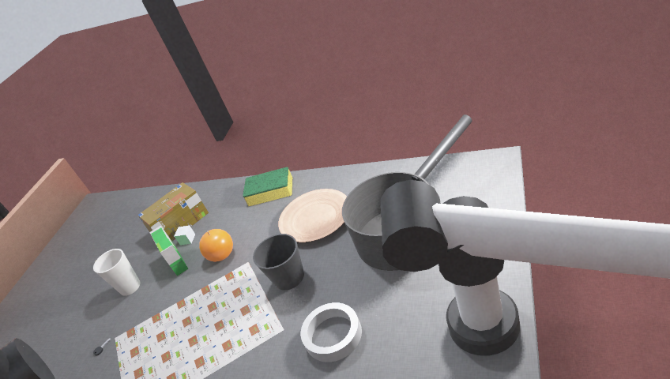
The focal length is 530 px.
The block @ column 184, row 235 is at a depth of 1.19 meters.
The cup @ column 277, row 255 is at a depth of 1.04 meters.
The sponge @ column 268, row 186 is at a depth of 1.23 meters.
